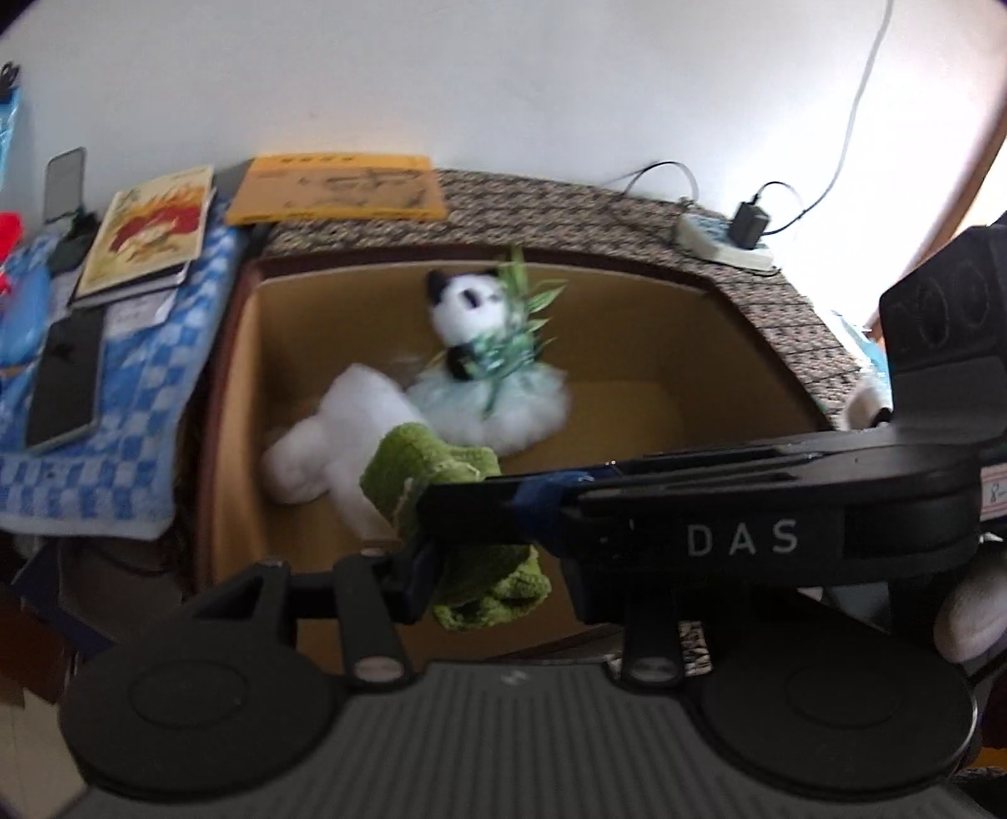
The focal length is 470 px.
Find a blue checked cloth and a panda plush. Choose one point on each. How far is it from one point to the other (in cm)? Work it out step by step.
Blue checked cloth: at (131, 482), depth ≈ 23.1 cm
Panda plush: at (495, 396), depth ≈ 24.6 cm
Gap across the image ≈ 25.3 cm
Depth gap = 24.6 − 23.1 = 1.5 cm
Distance = √(gap across the image² + depth gap²) = √(25.3² + 1.5²) = 25.3 cm
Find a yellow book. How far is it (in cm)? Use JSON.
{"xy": [281, 186], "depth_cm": 46.3}
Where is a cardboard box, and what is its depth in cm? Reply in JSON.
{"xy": [662, 362], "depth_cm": 37.8}
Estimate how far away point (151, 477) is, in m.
0.24
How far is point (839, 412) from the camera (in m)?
0.47
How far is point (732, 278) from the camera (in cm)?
60.9
